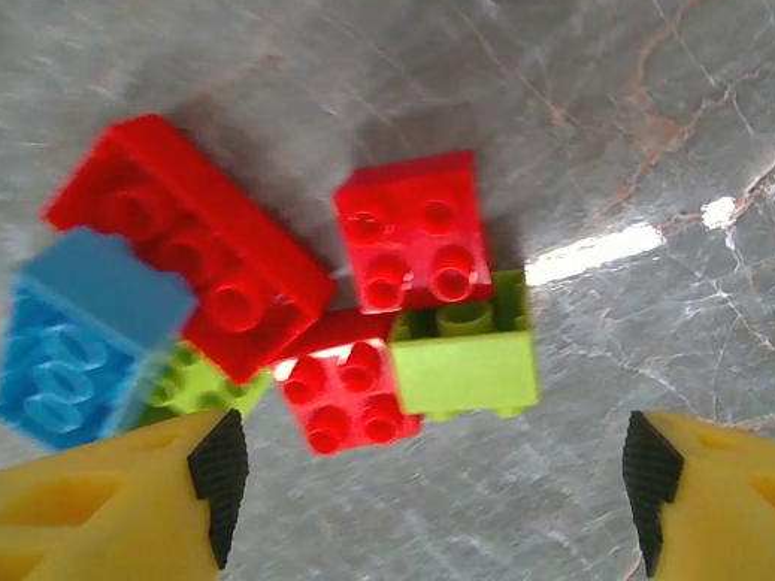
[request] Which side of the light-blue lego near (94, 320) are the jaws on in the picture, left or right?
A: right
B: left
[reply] A
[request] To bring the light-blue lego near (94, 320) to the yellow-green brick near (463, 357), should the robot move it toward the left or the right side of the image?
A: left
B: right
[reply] B
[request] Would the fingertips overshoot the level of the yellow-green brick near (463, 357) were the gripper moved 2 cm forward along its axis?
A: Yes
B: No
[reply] B
